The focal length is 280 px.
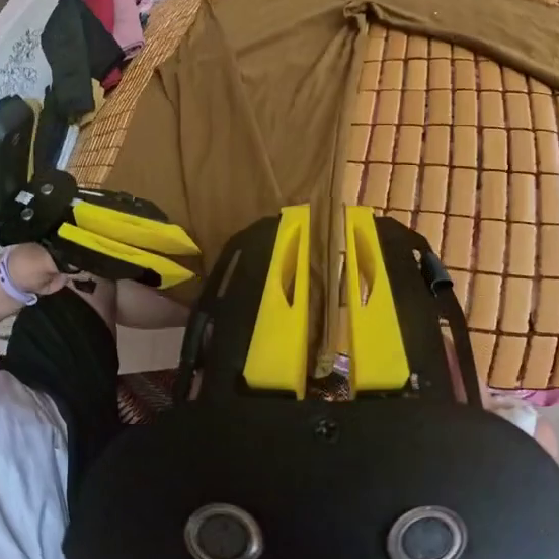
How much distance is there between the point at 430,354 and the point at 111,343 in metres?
0.535

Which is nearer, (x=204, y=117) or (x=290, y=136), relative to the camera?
(x=290, y=136)

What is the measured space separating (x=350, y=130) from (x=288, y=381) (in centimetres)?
22.7

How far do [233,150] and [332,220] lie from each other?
153mm

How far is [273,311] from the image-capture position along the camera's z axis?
0.258 ft

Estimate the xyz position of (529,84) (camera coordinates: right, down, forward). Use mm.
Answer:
(211, -153, 137)

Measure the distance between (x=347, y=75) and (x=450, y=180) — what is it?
15.0cm

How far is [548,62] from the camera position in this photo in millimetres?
119

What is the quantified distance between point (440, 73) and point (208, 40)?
42.6 cm

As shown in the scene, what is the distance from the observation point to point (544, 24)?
113 mm

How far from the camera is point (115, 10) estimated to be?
0.483 meters

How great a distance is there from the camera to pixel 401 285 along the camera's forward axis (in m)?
0.079

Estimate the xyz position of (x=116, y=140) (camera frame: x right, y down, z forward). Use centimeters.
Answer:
(-33.2, -24.8, 46.9)

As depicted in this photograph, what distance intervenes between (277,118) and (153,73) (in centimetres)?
39.5

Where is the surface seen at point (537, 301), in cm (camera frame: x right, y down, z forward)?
(16.9, 2.7, 14.3)

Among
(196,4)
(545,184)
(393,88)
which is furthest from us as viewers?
(196,4)

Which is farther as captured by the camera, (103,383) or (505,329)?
(103,383)

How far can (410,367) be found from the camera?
63 millimetres

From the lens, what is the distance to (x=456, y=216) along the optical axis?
0.577 ft

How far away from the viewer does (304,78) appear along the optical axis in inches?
10.02

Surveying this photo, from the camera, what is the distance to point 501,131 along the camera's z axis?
0.154 meters

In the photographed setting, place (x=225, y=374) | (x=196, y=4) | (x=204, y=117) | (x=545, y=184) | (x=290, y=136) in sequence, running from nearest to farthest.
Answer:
(x=225, y=374) < (x=545, y=184) < (x=290, y=136) < (x=204, y=117) < (x=196, y=4)
